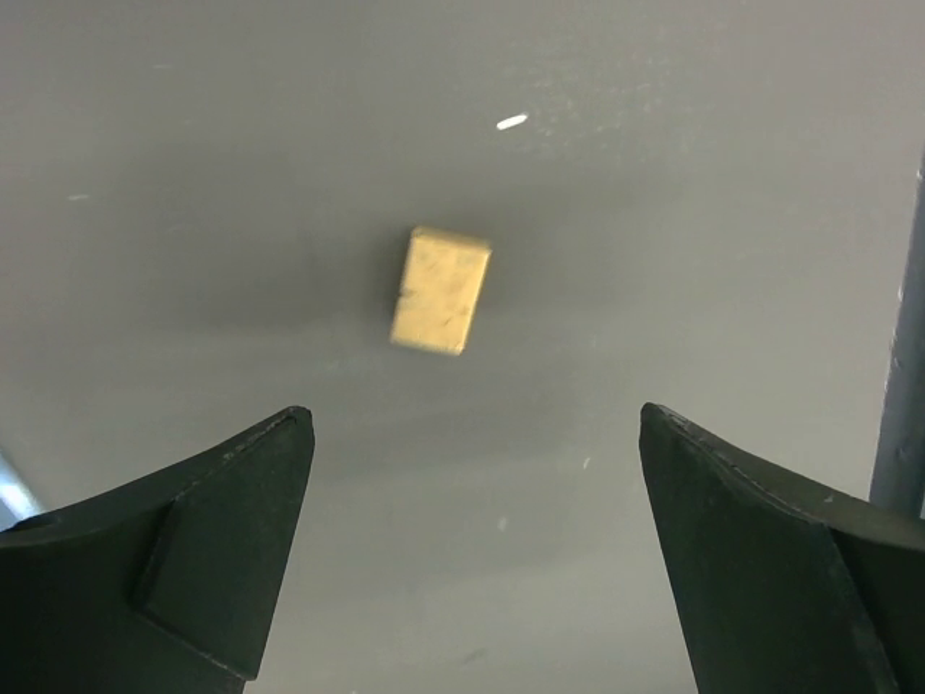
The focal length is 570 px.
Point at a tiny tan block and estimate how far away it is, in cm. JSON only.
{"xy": [448, 263], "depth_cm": 15.8}
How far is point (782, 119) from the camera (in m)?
0.157
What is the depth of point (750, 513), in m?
0.088
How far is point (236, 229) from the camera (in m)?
0.162
